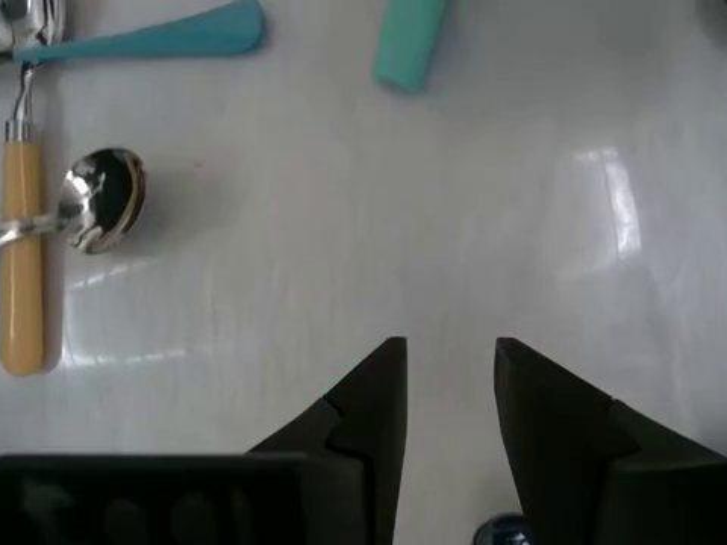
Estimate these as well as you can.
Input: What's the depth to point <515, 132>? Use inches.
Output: 6.8 inches.
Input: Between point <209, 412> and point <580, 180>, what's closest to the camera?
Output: Point <580, 180>.
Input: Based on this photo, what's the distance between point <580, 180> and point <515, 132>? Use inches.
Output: 1.1 inches.
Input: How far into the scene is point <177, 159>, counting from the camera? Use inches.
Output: 8.3 inches.
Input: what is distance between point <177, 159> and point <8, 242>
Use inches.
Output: 3.2 inches.
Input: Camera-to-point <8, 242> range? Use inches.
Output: 8.6 inches.
